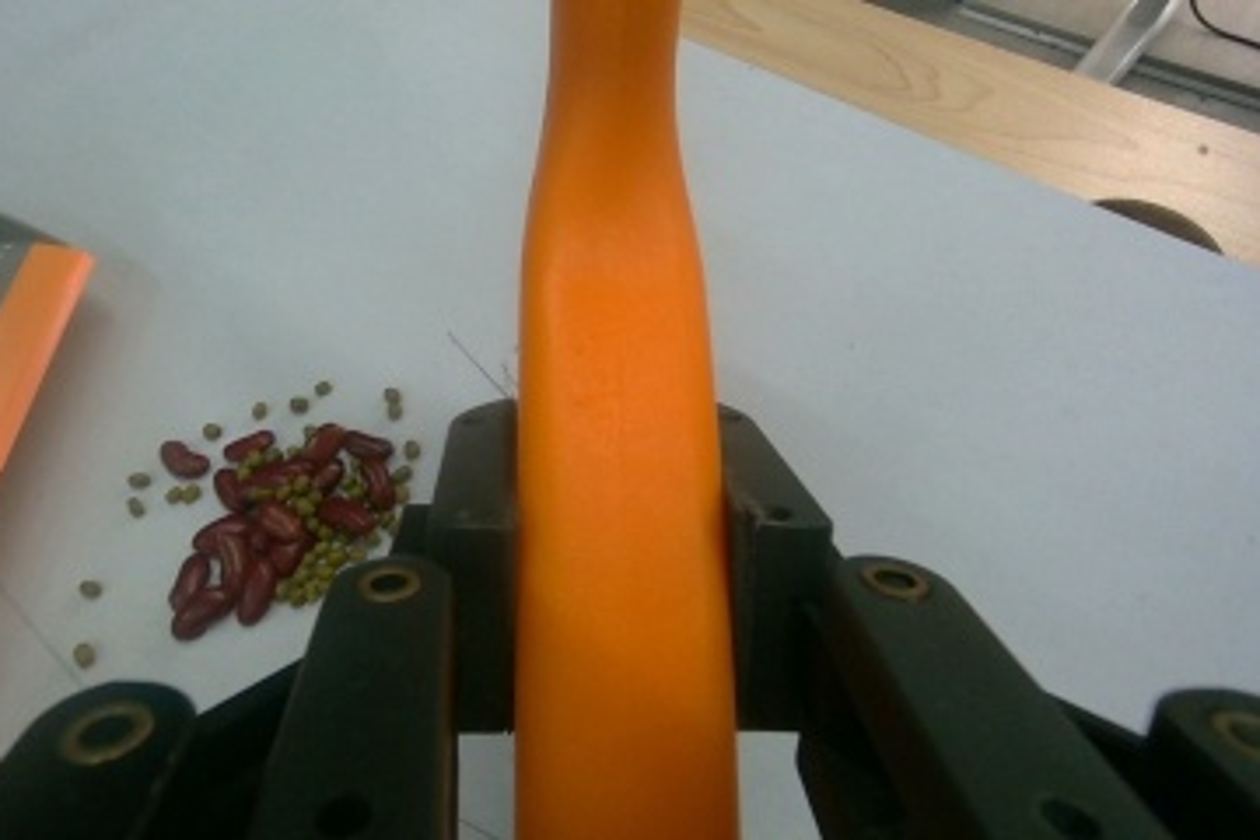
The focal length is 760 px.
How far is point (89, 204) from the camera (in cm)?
26.5
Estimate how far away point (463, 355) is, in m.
0.225
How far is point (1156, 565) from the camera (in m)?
0.184
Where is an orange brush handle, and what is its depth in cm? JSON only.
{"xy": [624, 715], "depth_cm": 7.3}
